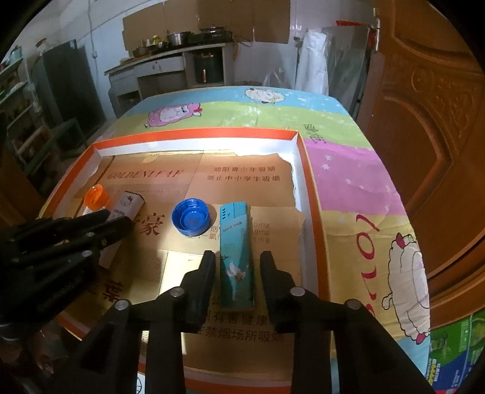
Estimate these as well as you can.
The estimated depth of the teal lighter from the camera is 0.12 m.
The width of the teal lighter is 0.02 m.
